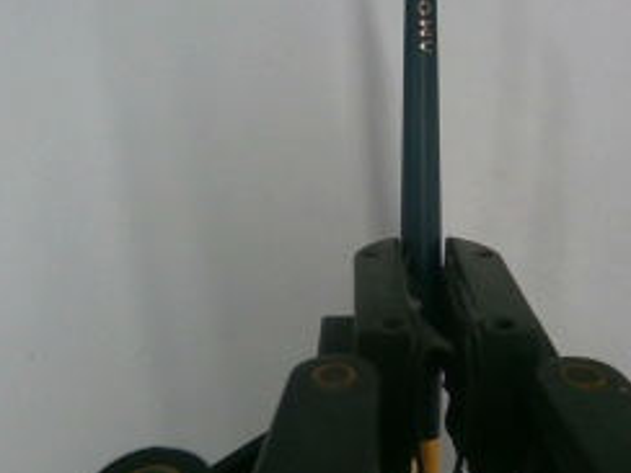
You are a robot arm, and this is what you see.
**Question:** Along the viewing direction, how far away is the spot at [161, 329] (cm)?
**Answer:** 16.0 cm

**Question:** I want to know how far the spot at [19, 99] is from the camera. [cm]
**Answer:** 18.5 cm

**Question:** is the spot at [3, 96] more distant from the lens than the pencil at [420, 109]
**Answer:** yes

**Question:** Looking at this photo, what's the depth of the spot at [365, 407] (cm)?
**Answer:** 6.5 cm

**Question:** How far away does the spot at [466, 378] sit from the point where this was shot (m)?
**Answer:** 0.075 m

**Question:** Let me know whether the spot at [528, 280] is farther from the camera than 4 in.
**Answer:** yes

